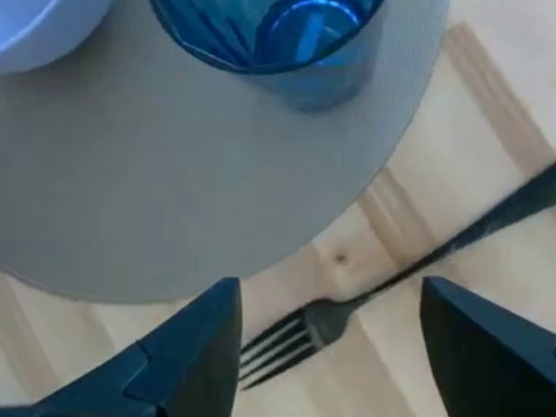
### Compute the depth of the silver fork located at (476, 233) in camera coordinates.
Its depth is about 25.1 cm.

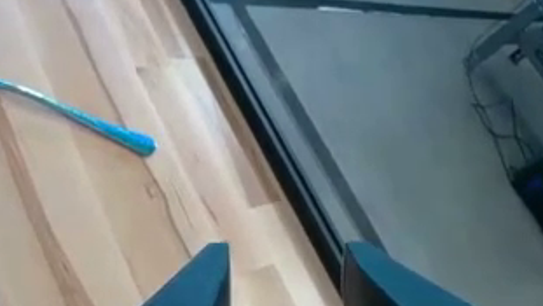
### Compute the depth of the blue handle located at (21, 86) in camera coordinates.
Its depth is about 44.2 cm.

